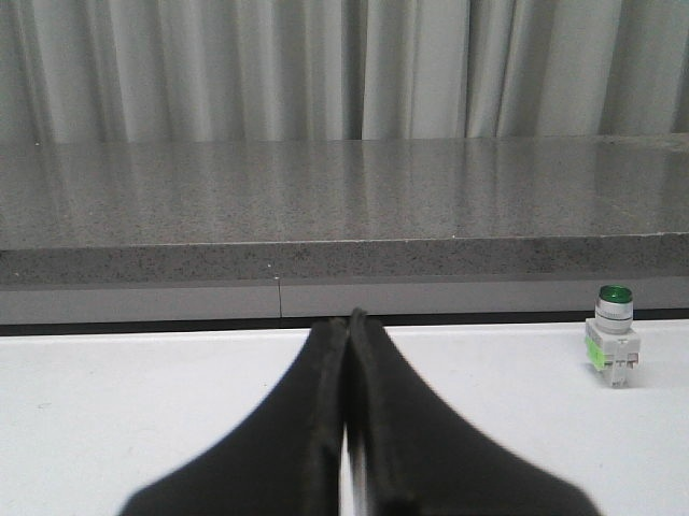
(1) Who's farther from the camera here, the point at column 312, row 395 or the point at column 539, row 385?
Solution: point at column 539, row 385
(2) Need depth of the point at column 263, row 481 from the camera. In cm, please. Leave out the unit.
Solution: 6.2
(3) Depth to the point at column 383, row 125, please. In cm, please. Leave out the unit.
Solution: 111.2
(4) Has the point at column 536, row 111 got more than 300 cm of space between it and the camera? Yes or no?
Solution: no
(5) Distance of the point at column 566, row 98 from the lens in cm? Leave out the unit.
Solution: 114.1
